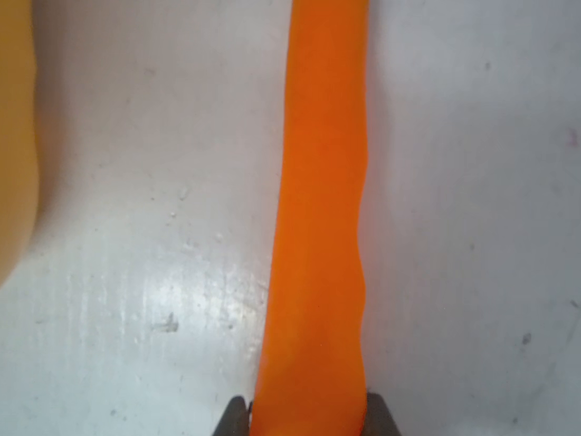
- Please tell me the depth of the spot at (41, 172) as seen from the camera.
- 0.092 m
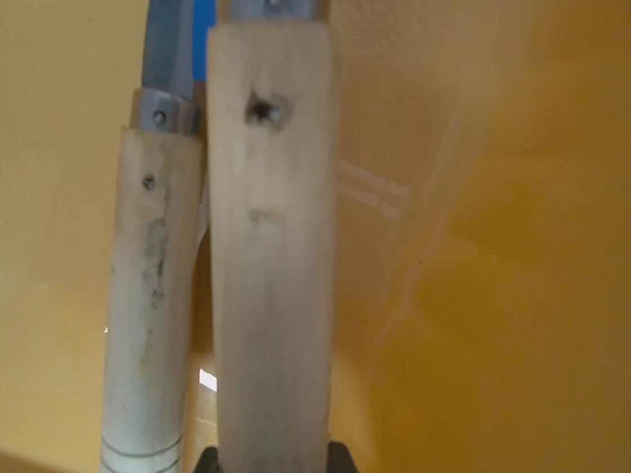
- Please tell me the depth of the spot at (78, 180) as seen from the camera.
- 0.096 m
